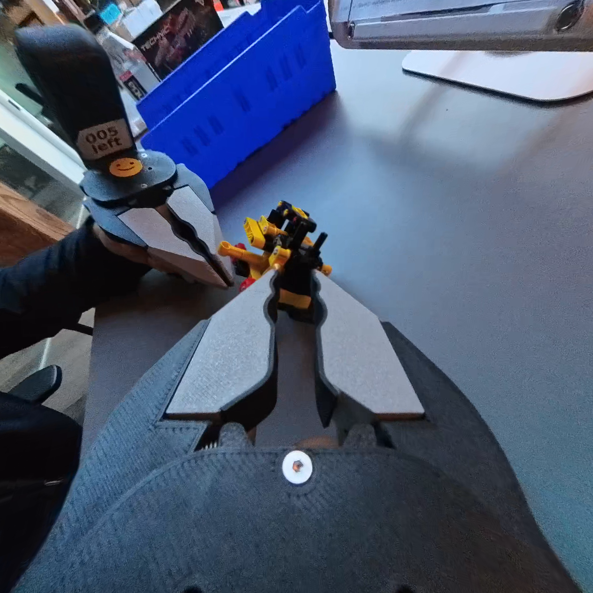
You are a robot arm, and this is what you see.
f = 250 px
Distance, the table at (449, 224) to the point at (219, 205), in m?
around 0.291 m
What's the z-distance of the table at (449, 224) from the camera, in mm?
around 193 mm
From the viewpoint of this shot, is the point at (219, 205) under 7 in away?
nope
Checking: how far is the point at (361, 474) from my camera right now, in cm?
around 4.9 cm
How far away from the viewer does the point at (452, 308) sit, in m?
around 0.164 m
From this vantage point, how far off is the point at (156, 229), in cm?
around 19.1 cm
